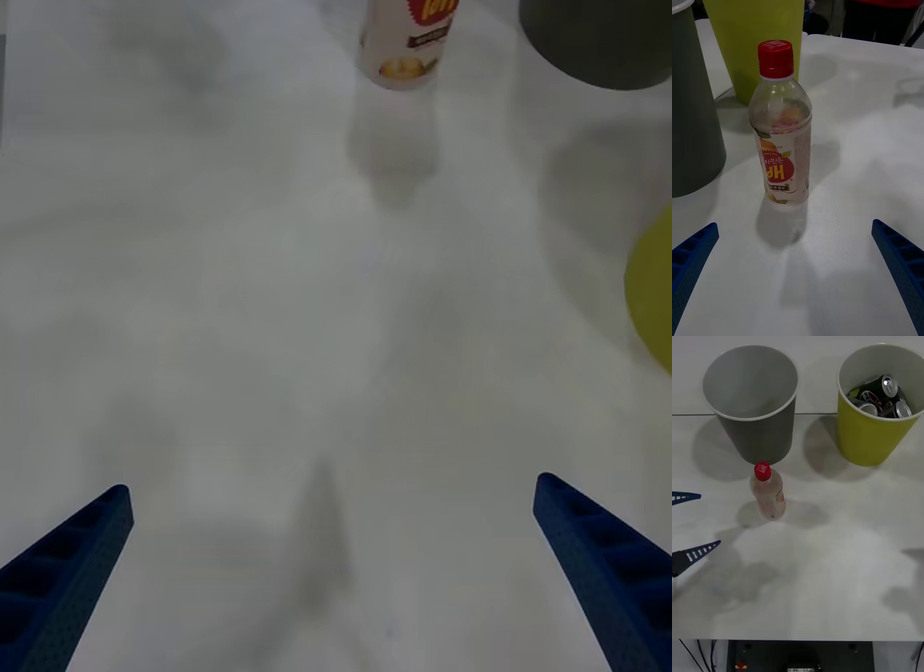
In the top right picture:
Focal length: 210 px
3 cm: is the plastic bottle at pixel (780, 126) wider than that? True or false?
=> true
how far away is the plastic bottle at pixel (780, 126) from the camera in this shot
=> about 19.9 cm
